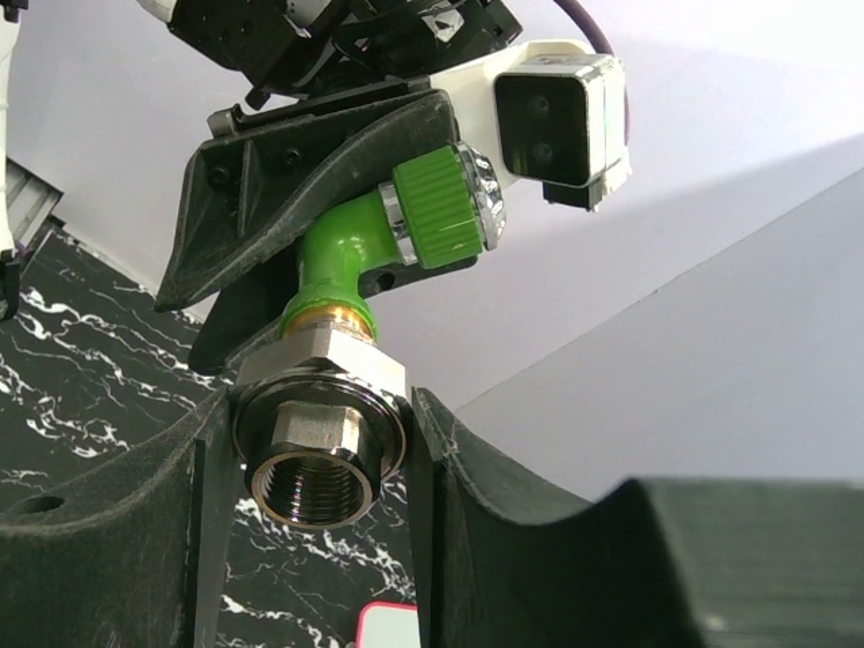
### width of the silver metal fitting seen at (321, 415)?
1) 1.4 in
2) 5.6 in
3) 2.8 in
1

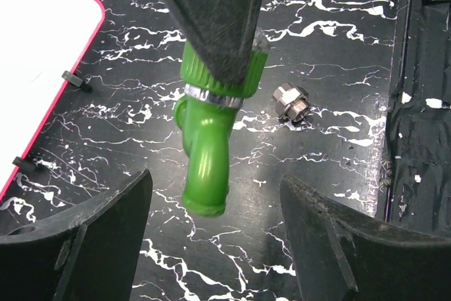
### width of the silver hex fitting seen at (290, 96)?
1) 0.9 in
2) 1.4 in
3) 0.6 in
2

